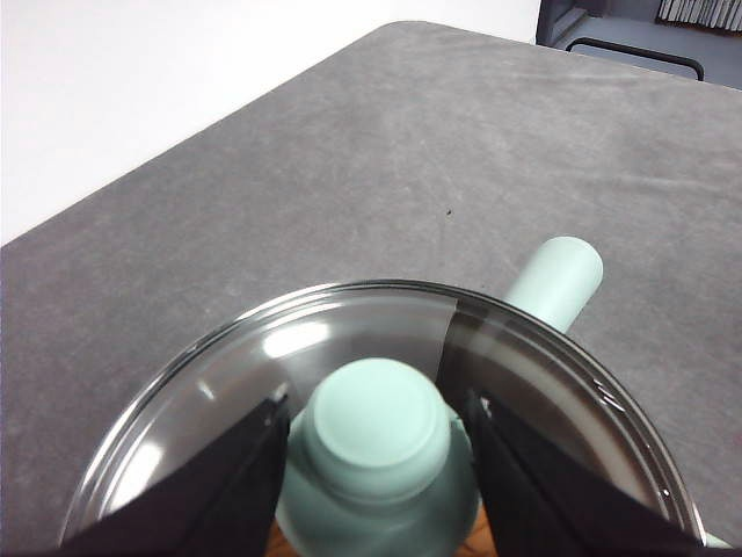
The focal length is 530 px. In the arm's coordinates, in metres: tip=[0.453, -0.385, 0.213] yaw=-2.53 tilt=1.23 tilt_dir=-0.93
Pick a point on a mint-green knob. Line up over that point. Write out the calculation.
Mint-green knob: pixel (377, 446)
Going straight down, the gripper lands at: (384, 405)
Error right in the picture ≈ -0.001 m
Error up in the picture ≈ -0.017 m
Picture right, in the arm's axes = (cos(yaw), sin(yaw)) = (cos(-2.53), sin(-2.53)) = (-0.819, -0.574)
Picture up, in the arm's axes = (-sin(yaw), cos(yaw)) = (0.574, -0.819)
Move = error right × picture right + error up × picture up = -0.001 × (-0.819, -0.574) + (-0.017) × (0.574, -0.819) = (-0.009, 0.014) m
Target = tip + move = (0.453, -0.385) + (-0.009, 0.014) = (0.444, -0.371) m
Distance to move = √((-0.009)² + 0.014²) = 0.017 m
Lined up before moving (within 0.02 m)? 0.017 < 0.02, so yes
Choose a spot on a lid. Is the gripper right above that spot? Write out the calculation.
Lid: pixel (383, 349)
Going straight down, the gripper lands at: (384, 405)
Error right in the picture ≈ -0.004 m
Error up in the picture ≈ 0.057 m
Picture right, in the arm's axes = (cos(yaw), sin(yaw)) = (cos(-2.53), sin(-2.53)) = (-0.819, -0.574)
Picture up, in the arm's axes = (-sin(yaw), cos(yaw)) = (0.574, -0.819)
Move = error right × picture right + error up × picture up = -0.004 × (-0.819, -0.574) + 0.057 × (0.574, -0.819) = (0.036, -0.044) m
Target = tip + move = (0.453, -0.385) + (0.036, -0.044) = (0.489, -0.429) m
Distance to move = √(0.036² + (-0.044)²) = 0.057 m
Lined up (within 0.02 m)? 0.057 ≥ 0.02, so no
